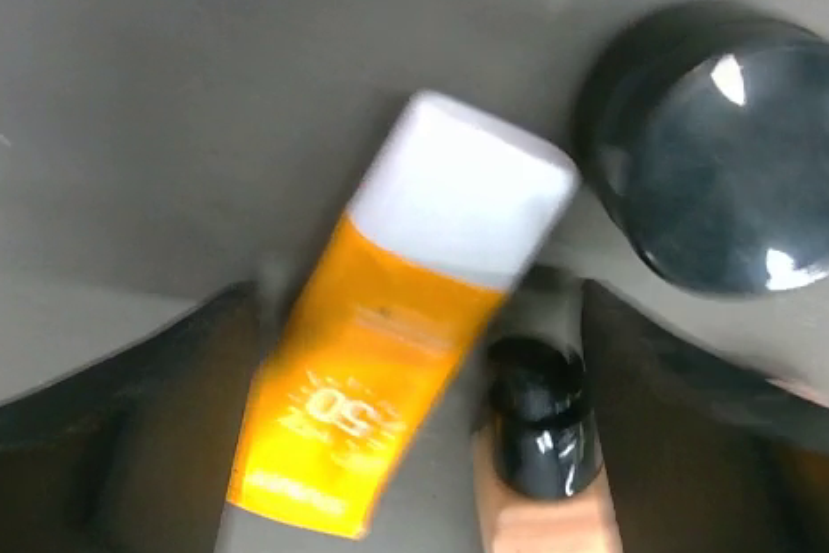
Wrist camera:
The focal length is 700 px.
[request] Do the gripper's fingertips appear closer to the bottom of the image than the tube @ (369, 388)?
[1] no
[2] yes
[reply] 1
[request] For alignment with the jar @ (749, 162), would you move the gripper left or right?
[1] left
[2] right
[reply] 2
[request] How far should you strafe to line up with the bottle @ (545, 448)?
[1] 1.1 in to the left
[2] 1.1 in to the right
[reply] 2
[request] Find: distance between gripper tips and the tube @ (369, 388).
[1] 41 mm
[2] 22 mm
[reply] 2
